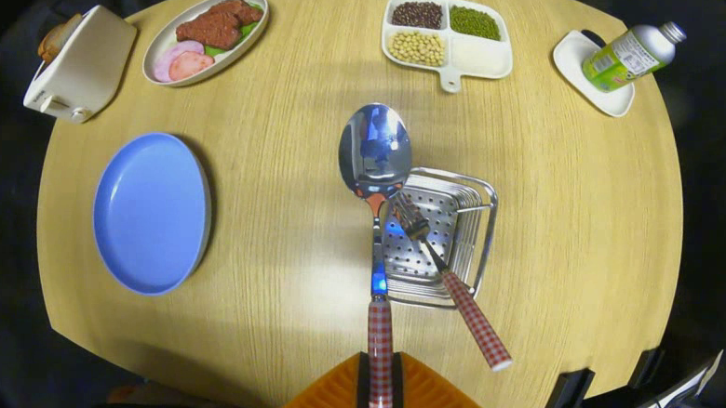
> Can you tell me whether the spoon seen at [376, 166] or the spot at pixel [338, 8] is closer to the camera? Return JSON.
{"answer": "spoon seen at [376, 166]"}
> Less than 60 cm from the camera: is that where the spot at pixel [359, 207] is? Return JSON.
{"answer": true}
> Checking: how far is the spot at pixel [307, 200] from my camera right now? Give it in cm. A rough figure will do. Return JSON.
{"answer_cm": 30}
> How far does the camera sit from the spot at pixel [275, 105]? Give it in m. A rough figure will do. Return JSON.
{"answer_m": 0.32}
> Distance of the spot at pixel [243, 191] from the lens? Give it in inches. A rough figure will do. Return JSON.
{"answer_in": 12}
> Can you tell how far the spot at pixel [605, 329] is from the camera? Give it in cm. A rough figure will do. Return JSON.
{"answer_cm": 25}
